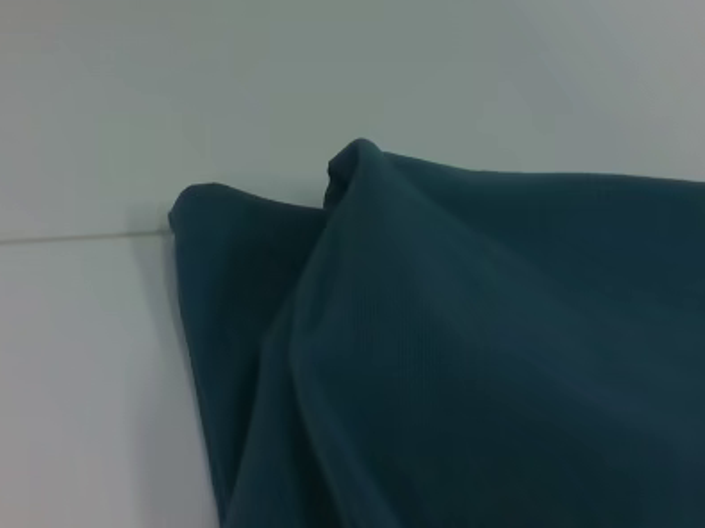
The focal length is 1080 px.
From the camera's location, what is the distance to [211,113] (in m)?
0.381

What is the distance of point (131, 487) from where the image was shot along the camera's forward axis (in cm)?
25.3

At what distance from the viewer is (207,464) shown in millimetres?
263

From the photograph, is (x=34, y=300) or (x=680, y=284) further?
(x=680, y=284)

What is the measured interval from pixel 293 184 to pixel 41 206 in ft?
0.273

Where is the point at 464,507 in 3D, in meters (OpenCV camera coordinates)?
(0.027, 0.058, 0.268)

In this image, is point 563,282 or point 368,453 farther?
point 563,282

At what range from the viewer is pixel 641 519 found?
275 millimetres

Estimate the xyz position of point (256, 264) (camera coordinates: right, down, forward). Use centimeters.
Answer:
(-2.8, 0.0, 31.7)

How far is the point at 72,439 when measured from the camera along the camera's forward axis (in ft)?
0.851

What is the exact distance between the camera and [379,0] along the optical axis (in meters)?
0.482

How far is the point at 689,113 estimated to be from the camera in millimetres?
458

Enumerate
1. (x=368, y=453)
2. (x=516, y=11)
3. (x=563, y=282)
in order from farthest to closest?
(x=516, y=11) > (x=563, y=282) > (x=368, y=453)

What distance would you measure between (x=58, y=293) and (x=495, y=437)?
123 millimetres

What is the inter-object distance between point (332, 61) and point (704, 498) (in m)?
0.222

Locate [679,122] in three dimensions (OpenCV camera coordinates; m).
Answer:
(0.130, -0.058, 0.450)

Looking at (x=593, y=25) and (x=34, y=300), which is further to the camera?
(x=593, y=25)

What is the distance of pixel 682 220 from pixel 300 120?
0.137 m

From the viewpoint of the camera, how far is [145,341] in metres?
0.289

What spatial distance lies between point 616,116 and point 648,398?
0.538 feet

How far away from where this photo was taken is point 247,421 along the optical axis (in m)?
0.270

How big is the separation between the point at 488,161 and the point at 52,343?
0.592ft

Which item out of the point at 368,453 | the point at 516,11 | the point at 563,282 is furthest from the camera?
the point at 516,11
